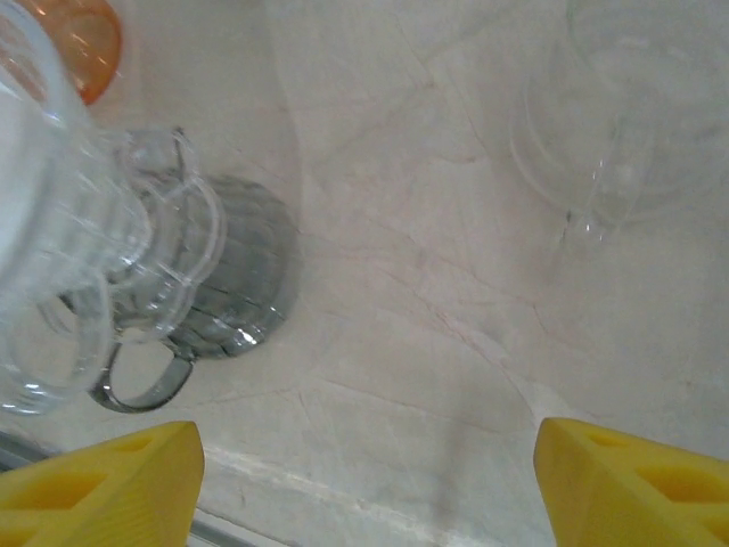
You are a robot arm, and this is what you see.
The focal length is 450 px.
Input: Which is nearer to the camera, would you say: point (312, 112) or point (237, 236)?
Output: Point (237, 236)
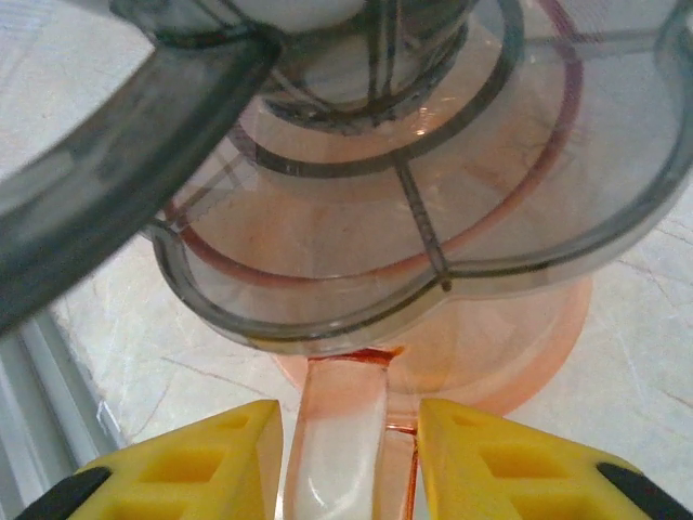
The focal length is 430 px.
Input: Which is nearer to the camera, would you say: point (569, 437) or point (614, 480)?
Output: Point (614, 480)
